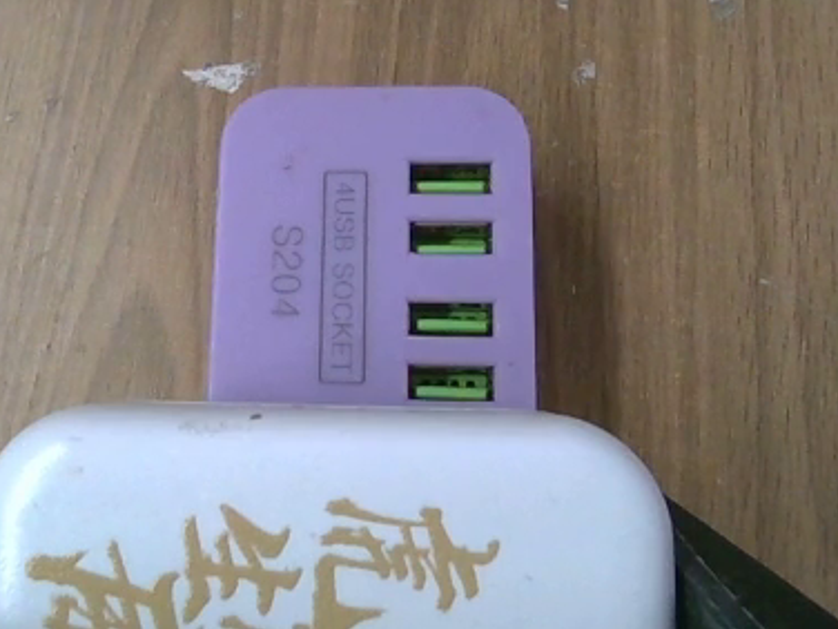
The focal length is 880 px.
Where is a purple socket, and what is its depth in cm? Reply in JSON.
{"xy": [373, 264], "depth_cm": 13.3}
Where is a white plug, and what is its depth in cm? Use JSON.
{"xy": [322, 565], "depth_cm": 6.7}
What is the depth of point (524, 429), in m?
0.07
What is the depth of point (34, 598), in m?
0.07
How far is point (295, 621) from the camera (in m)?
0.07
